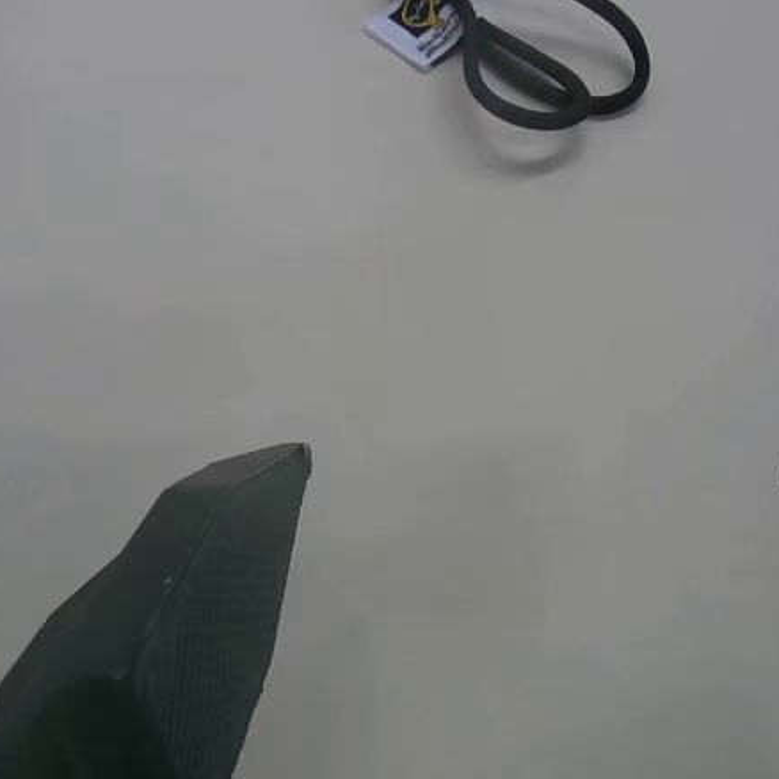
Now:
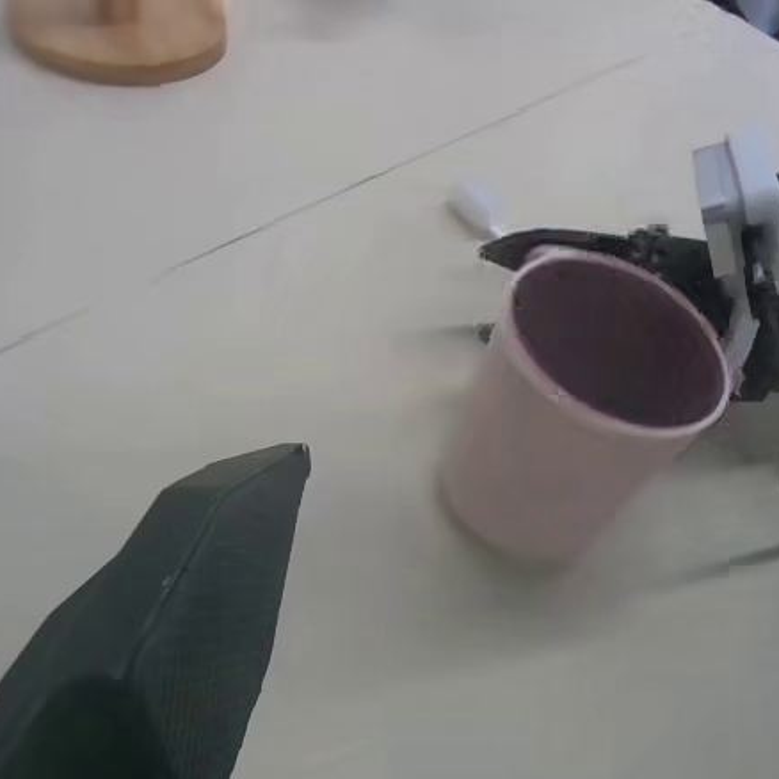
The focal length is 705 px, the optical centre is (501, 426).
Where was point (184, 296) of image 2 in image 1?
out of view
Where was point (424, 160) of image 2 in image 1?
out of view
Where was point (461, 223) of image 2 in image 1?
out of view
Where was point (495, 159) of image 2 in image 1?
out of view
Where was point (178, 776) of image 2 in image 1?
on the gripper
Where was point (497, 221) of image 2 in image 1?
out of view
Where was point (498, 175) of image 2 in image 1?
out of view
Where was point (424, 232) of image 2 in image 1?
out of view
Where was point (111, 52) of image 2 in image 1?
out of view
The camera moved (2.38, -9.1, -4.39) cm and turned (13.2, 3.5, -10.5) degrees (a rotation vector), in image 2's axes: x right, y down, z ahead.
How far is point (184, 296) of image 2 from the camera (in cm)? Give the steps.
In image 1: out of view, so can't triangulate
Estimated depth ~ 31.7 cm
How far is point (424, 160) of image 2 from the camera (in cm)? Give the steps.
In image 1: out of view, so can't triangulate
Estimated depth ~ 41.9 cm
